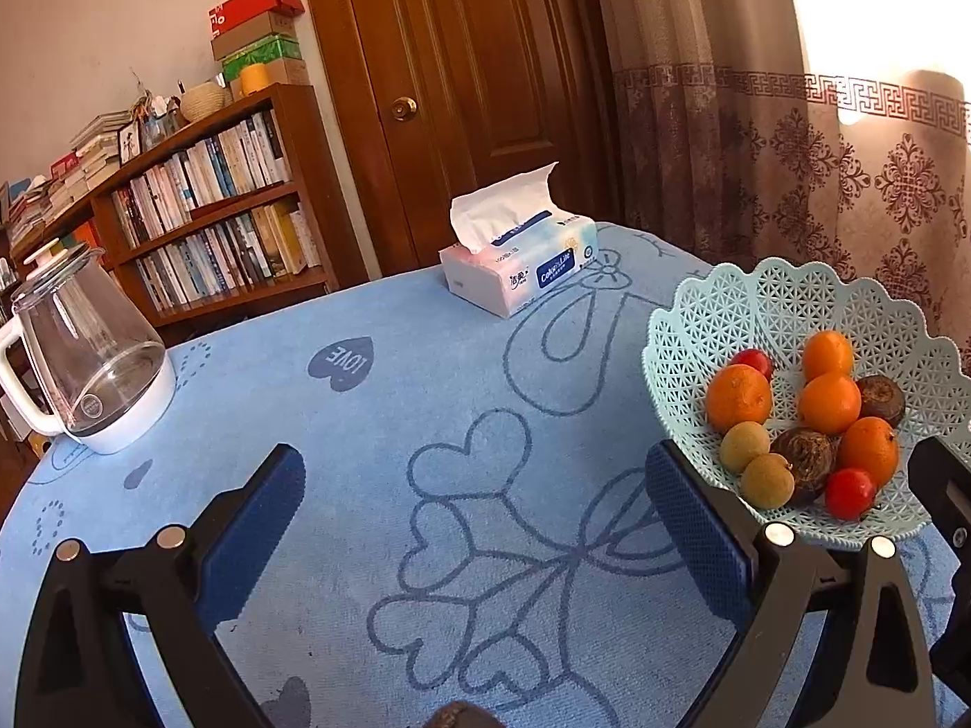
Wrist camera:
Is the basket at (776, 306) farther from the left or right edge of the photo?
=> left
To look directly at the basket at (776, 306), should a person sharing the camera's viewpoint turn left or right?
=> right
